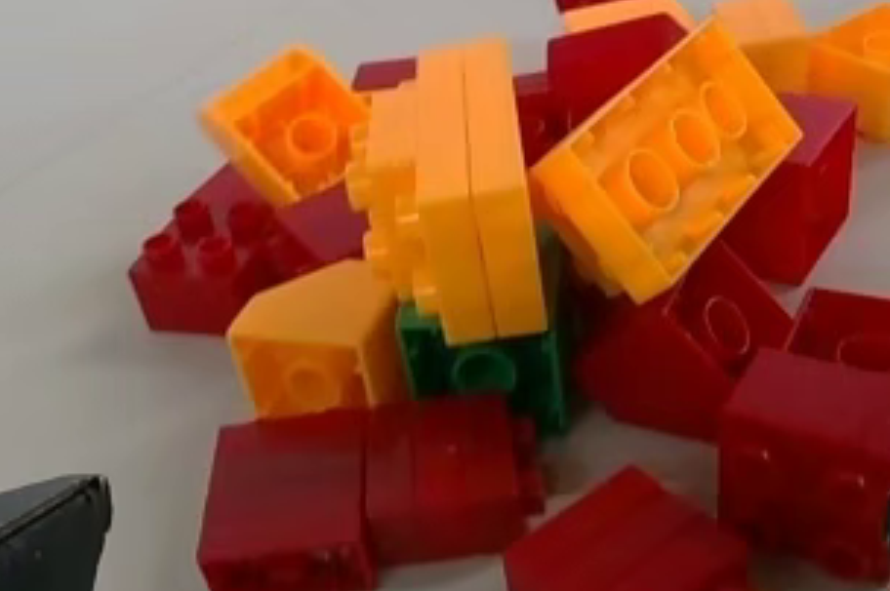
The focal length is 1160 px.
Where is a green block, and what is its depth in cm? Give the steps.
Pixel: (525, 367)
Endpoints: (406, 363), (573, 332)
Size in the image = √((573 - 406)² + (363 - 332)²) = 170 px
True size ≈ 3.2 cm
Distance from the camera = focal length × true size / size in the image = 1160 × 3.2 / 170 = 21.8 cm
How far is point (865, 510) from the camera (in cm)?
17.9
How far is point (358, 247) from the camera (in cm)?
24.5
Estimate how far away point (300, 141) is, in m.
0.279
